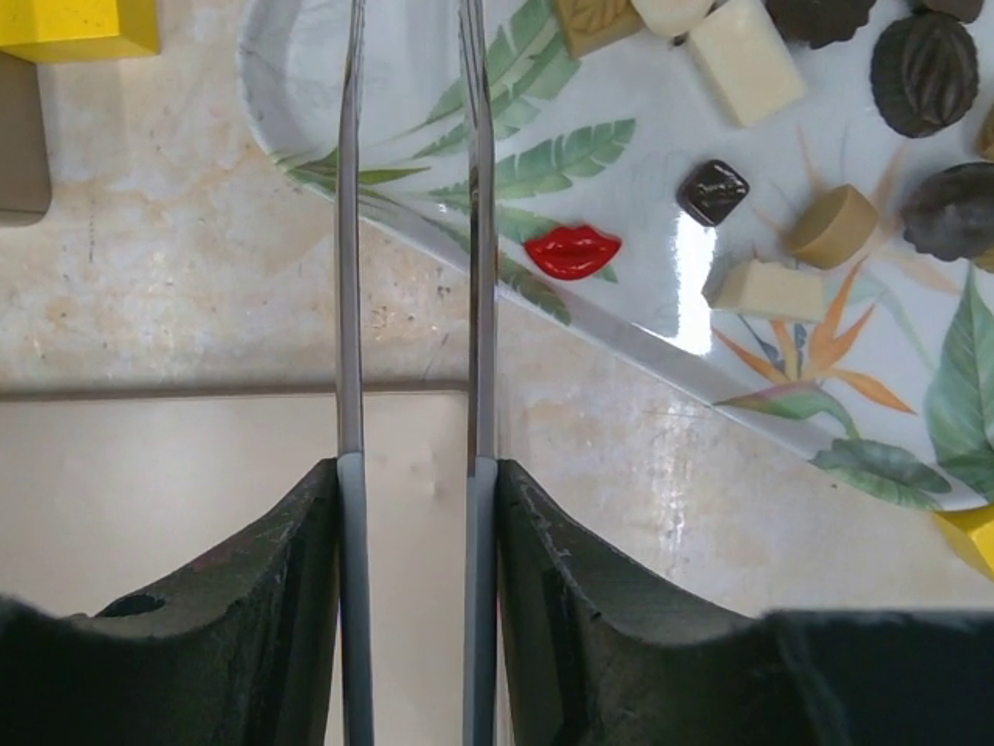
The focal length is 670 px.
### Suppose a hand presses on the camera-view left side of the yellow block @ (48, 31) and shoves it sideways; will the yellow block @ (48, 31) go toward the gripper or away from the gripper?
toward the gripper

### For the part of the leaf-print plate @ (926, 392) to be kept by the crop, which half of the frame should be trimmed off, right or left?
left

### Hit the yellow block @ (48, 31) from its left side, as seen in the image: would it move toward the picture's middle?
yes

